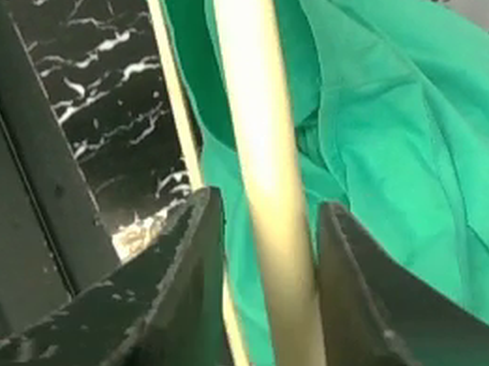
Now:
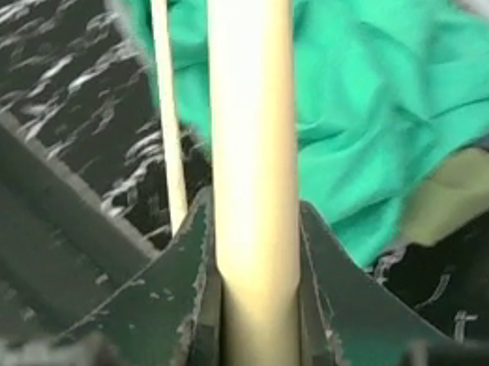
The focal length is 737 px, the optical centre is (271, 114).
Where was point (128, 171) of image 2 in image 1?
[152, 208]
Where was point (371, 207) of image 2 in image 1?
out of view
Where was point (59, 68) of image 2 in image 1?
[115, 43]
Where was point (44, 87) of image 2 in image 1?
[90, 62]
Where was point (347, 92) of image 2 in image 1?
hidden
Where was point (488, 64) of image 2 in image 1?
out of view
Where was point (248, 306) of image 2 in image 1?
moved
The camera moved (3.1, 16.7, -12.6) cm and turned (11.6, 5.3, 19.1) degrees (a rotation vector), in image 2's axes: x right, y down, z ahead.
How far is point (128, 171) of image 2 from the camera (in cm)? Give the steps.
In image 1: (152, 208)
Lens distortion: small
Without the rotation = (152, 208) rotated by (-11.6, -5.3, -19.1) degrees = (140, 415)
Parallax in y = 415 - 171 = 244 px
Pixels from centre = 415 - 114 = 301 px
Depth = (focal length * move down - pixels from centre * move ahead) / parallax = (737 * 16.7 - 301 * (-12.6)) / 244 = (12307.9 - (-3792.6)) / 244 = 16100.5 / 244 = 66.0 cm
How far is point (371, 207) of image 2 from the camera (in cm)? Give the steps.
In image 1: out of view, so can't triangulate
Depth by eye ~ 45.3 cm
